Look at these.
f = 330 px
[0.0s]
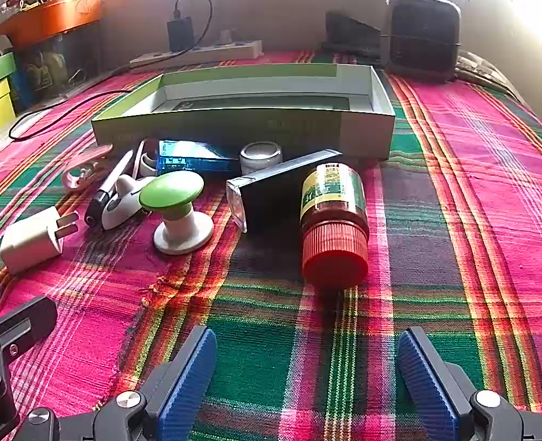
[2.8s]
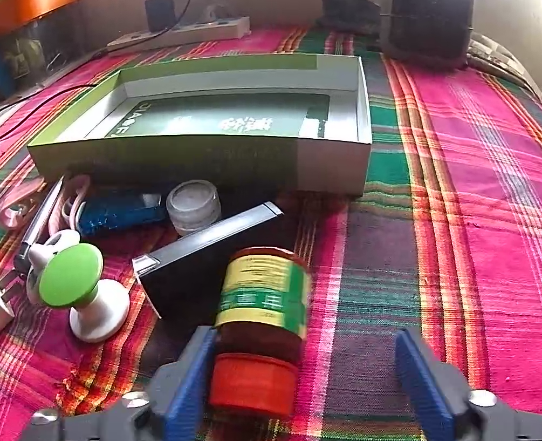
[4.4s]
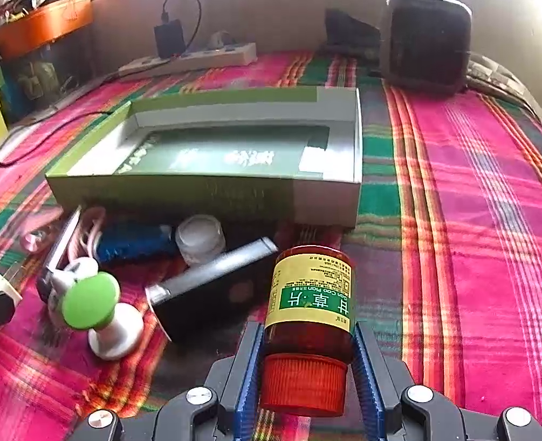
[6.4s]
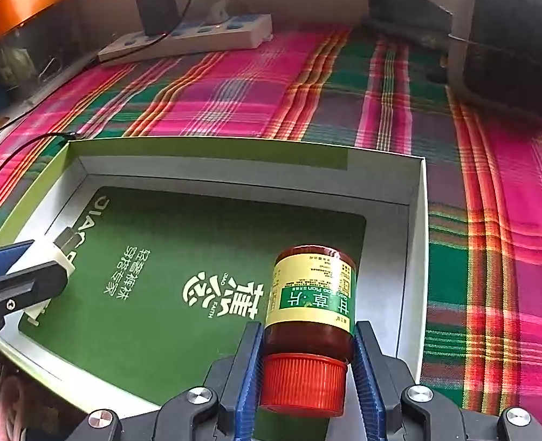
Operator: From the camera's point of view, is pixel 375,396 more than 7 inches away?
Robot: no
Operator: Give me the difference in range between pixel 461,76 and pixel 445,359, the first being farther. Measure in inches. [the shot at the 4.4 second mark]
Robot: 8.6 inches
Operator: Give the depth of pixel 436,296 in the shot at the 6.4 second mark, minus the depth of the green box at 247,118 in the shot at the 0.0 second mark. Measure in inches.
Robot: -3.3 inches
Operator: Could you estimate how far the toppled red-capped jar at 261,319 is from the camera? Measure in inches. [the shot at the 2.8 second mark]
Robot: 3.9 inches
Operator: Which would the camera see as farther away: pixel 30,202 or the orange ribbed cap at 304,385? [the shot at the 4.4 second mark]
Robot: pixel 30,202
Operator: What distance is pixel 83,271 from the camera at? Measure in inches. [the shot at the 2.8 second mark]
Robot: 4.7 inches
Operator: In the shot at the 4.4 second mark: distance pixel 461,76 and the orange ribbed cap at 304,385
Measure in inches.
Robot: 16.5 inches
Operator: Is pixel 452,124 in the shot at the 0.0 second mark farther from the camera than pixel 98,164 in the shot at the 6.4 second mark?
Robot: yes
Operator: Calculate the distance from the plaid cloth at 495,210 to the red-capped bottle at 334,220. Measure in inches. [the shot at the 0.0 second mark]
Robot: 4.9 inches
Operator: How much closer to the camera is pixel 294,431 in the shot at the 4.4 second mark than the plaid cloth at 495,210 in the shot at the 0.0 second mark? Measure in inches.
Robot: 2.5 inches
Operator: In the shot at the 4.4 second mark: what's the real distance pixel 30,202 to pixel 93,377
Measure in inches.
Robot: 8.9 inches
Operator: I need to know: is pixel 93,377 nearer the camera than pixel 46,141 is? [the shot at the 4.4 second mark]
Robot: yes
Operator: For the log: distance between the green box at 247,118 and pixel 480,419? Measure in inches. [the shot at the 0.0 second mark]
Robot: 8.5 inches
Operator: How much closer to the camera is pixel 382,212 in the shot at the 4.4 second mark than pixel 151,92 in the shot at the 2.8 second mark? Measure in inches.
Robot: 4.1 inches
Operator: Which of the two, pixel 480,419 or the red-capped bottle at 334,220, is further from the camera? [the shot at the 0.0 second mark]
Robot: the red-capped bottle at 334,220
